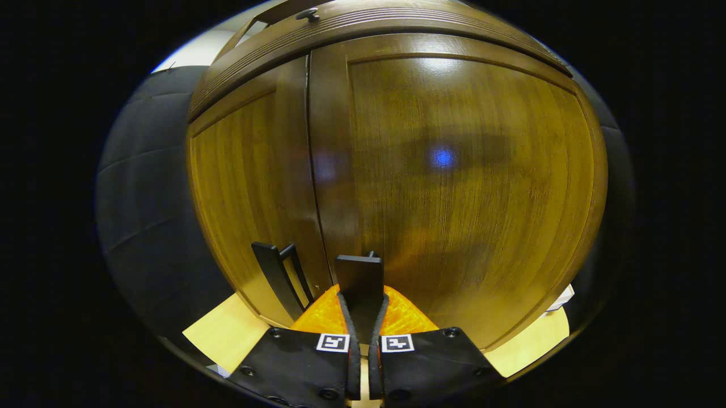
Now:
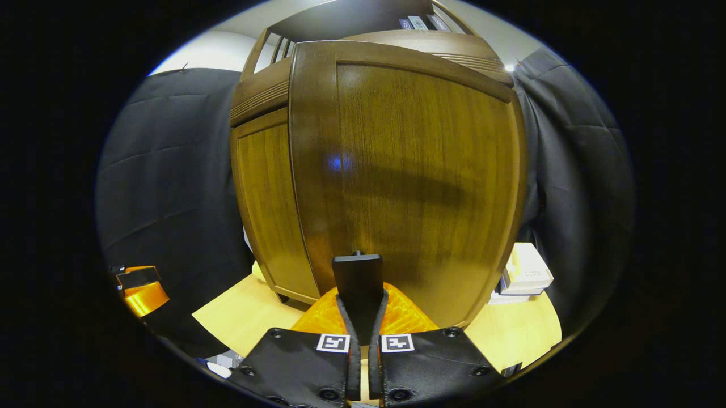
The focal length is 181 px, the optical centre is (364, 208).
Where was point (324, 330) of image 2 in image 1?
on the gripper
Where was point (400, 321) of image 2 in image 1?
on the gripper
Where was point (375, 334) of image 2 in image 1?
on the gripper
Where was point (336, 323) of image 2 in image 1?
on the gripper
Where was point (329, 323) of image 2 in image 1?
on the gripper
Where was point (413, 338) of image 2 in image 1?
on the gripper
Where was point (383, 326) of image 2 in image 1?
on the gripper
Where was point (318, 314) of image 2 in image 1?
on the gripper
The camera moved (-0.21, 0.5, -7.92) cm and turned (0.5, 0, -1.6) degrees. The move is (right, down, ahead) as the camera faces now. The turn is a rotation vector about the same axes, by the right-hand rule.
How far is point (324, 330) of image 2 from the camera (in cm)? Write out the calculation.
Same point in image 1: it moves with the camera, so can't triangulate
Depth by eye ~ 7.3 cm
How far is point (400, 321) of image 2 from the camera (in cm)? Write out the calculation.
Same point in image 1: it moves with the camera, so can't triangulate
Depth by eye ~ 8.2 cm
